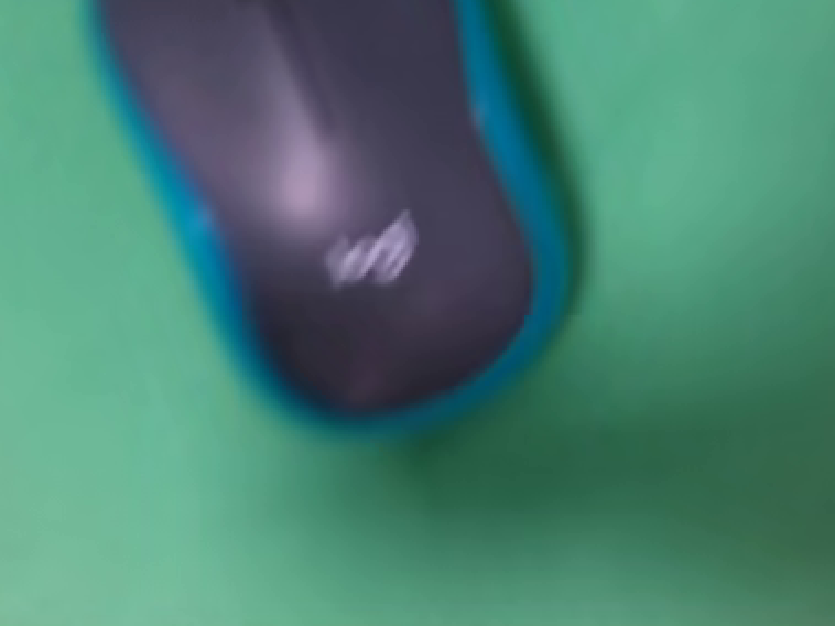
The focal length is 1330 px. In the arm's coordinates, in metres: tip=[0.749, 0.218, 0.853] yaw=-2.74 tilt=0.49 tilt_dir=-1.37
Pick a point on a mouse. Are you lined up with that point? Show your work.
Mouse: at (307, 78)
Spot straight below the gripper: (382, 409)
Error right in the picture ≈ -0.009 m
Error up in the picture ≈ 0.042 m
Picture right, in the arm's axes = (cos(yaw), sin(yaw)) = (cos(-2.74), sin(-2.74)) = (-0.920, -0.391)
Picture up, in the arm's axes = (-sin(yaw), cos(yaw)) = (0.391, -0.920)
Move = error right · picture right + error up · picture up = -0.009 · (-0.920, -0.391) + 0.042 · (0.391, -0.920) = (0.025, -0.035) m
Target = tip + move = (0.749, 0.218) + (0.025, -0.035) = (0.774, 0.183) m
Distance to move = √(0.025² + (-0.035)²) = 0.043 m
Lined up (within 0.02 m)? 0.043 ≥ 0.02, so no
